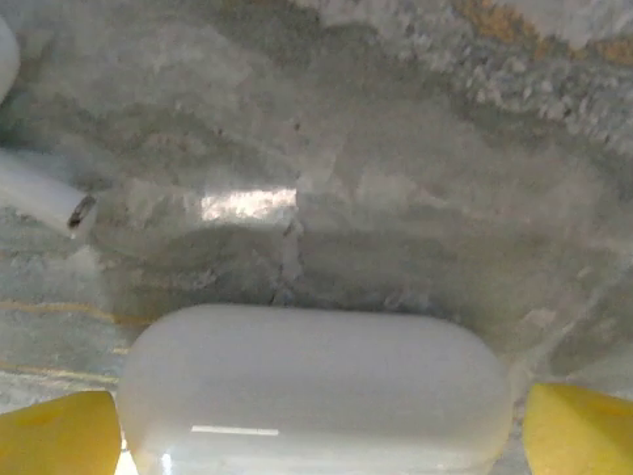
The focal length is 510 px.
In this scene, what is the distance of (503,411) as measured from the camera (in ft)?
0.25

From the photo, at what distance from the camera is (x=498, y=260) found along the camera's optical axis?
0.08m

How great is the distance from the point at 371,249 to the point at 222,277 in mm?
24

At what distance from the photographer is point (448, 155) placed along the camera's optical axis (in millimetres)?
68

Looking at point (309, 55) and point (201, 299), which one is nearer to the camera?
point (309, 55)

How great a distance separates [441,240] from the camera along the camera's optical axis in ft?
0.25

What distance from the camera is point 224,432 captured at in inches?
2.76

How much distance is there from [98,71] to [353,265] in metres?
0.04

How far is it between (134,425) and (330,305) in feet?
0.11

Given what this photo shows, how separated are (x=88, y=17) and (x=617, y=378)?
0.340 feet

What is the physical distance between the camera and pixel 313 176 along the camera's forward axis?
2.77 inches

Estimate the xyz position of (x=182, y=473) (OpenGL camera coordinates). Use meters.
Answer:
(-0.019, -0.034, -0.075)

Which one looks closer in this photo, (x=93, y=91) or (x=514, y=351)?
(x=93, y=91)

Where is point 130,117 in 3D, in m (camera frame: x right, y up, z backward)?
(-0.024, 0.016, -0.065)

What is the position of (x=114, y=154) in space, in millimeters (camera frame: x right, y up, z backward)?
(-27, 11, -69)

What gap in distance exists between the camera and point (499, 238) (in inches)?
3.00

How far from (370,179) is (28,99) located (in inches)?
1.80

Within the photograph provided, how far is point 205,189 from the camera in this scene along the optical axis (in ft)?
0.24

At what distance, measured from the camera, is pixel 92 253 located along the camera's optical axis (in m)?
0.08
